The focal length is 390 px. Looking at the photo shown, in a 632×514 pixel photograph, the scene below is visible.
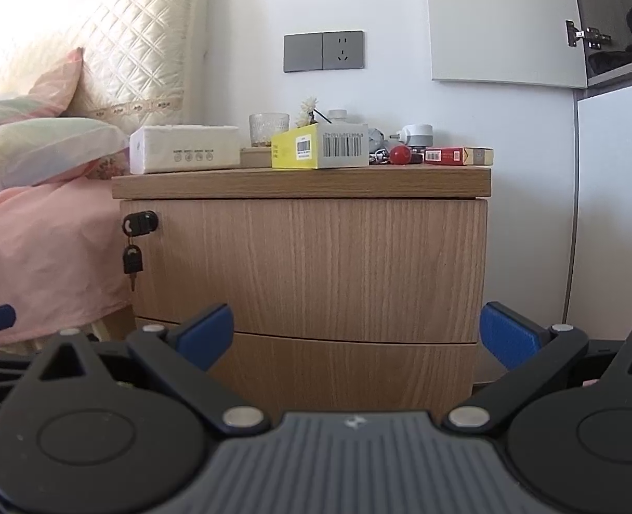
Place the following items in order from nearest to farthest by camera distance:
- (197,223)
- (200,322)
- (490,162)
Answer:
(200,322), (197,223), (490,162)

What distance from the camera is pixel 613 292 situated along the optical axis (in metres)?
0.55

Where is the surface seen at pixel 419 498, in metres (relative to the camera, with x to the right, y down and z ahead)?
(0.012, 0.032, 0.042)

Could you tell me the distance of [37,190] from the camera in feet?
1.38

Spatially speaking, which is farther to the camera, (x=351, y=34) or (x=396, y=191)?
(x=351, y=34)

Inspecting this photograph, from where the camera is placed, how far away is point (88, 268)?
0.44 m

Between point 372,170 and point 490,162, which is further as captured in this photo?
point 490,162

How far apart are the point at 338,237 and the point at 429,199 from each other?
0.09m

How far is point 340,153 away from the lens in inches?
12.83

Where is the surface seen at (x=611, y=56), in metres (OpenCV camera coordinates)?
(0.575, -0.379, 0.514)

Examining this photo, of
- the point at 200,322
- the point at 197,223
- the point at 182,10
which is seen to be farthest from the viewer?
the point at 182,10

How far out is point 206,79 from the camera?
0.79 meters

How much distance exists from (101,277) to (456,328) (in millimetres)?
442

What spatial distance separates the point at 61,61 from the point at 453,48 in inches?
34.96

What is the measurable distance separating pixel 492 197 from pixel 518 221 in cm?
8.0

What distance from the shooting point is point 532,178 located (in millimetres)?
706

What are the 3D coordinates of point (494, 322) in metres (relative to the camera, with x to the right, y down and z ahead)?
(0.057, 0.022, 0.115)

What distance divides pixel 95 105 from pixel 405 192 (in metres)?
0.73

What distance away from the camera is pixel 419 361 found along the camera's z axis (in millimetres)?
365

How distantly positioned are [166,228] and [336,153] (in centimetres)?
20.3

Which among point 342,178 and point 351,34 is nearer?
point 342,178

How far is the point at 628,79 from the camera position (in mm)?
463

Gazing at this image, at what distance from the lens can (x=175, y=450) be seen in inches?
1.98
